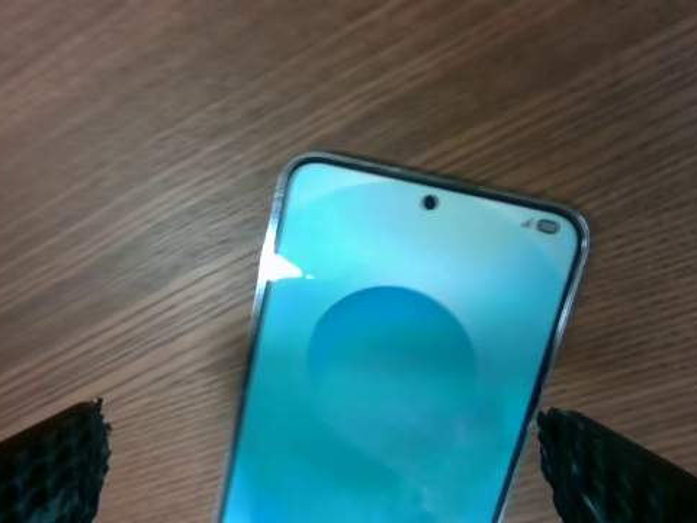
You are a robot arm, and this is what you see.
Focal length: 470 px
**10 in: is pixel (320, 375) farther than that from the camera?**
Nope.

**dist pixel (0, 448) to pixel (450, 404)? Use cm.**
Around 9.0 cm, point to point.

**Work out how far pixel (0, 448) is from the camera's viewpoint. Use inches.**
Roughly 2.7 in from the viewpoint.

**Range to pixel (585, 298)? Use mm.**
About 116 mm from the camera.

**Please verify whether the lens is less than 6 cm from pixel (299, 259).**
Nope.

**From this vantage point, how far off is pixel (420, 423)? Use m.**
Pixel (420, 423) sits about 0.116 m away.

